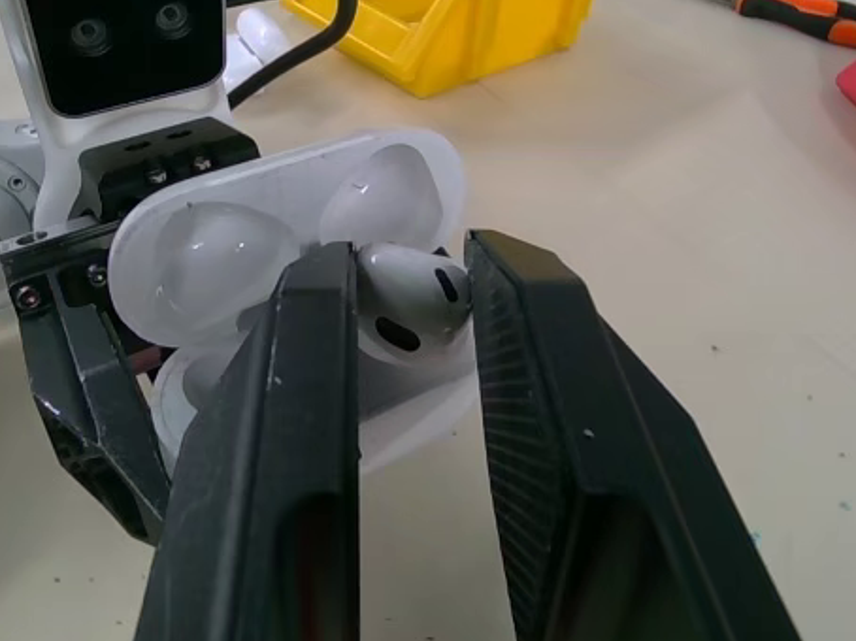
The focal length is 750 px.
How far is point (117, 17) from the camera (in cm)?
14.6
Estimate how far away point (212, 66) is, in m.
0.166
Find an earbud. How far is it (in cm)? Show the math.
Location: (415, 304)
Opposite edges: (413, 249), (413, 357)
Size in pixels = 357 - 249 = 108 px
Physical size: about 1.4 cm
Distance from the camera = focal length * physical size / size in pixels = 750 * 1.4 / 108 = 9.7 cm
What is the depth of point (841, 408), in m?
0.258
